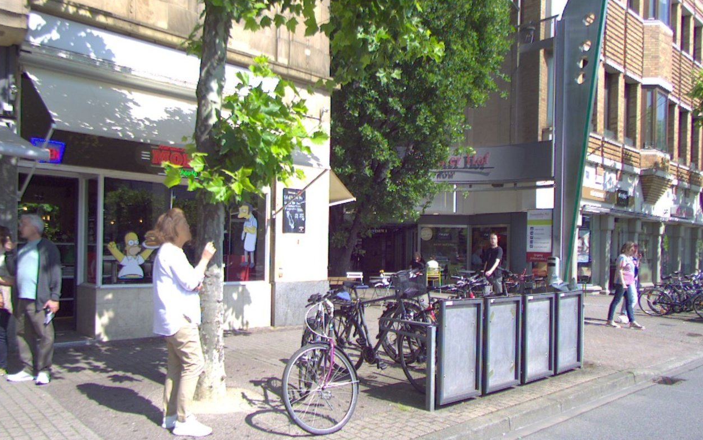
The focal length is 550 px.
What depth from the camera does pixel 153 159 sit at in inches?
324

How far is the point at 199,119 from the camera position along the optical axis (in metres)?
5.24

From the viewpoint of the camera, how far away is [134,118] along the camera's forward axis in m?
6.93

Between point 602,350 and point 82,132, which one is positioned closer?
point 82,132

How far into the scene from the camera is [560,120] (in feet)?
54.6

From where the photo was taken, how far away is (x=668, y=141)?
2228 centimetres

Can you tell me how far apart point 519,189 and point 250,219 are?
11.8 metres

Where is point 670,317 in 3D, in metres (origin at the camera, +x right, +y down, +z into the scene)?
(7.18, 2.15, 13.08)

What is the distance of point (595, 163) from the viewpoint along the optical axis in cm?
1862

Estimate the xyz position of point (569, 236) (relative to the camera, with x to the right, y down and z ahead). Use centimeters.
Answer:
(618, 47, 1634)

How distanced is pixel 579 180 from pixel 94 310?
13.5m

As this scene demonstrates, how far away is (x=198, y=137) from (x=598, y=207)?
50.9ft

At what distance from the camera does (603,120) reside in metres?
19.0

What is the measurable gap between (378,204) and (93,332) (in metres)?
7.96

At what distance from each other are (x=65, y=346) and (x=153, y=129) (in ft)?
9.68

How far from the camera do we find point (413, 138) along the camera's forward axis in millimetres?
12065

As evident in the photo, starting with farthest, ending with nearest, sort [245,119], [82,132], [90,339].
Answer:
[90,339], [82,132], [245,119]

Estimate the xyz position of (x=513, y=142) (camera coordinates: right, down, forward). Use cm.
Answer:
(481, -221, 1724)

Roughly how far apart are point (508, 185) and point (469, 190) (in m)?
1.97

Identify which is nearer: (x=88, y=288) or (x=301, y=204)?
(x=88, y=288)

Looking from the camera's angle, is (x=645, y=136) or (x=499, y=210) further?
(x=645, y=136)

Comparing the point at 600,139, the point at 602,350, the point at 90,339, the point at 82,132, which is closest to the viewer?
the point at 82,132

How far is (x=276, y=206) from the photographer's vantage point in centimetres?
940
